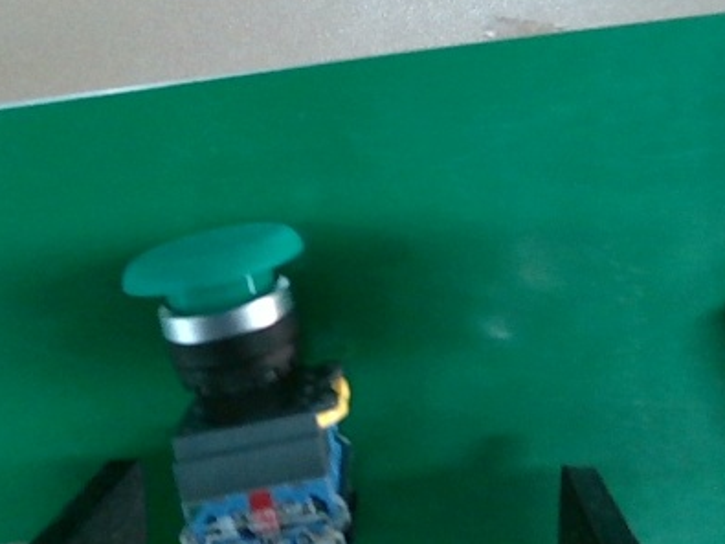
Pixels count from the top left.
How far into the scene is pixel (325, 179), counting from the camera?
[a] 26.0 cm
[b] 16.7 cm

[b]

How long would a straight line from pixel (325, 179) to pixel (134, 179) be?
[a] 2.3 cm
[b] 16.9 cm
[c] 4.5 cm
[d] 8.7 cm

[c]

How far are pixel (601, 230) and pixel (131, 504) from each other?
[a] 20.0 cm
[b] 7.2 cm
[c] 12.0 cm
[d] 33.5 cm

[c]

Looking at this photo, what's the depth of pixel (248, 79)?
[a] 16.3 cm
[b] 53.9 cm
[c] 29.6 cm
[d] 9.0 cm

[a]

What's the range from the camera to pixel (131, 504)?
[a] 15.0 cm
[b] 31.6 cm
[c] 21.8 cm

[a]

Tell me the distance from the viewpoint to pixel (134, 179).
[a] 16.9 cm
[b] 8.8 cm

[a]

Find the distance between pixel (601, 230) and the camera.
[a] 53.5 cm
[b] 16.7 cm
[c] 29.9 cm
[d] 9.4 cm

[b]

